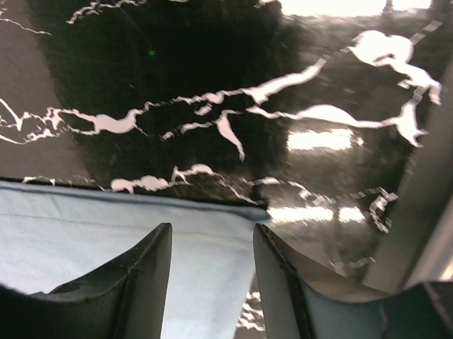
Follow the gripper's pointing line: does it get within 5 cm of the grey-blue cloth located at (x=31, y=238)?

nope

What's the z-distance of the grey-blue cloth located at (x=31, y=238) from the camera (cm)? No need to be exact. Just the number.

18

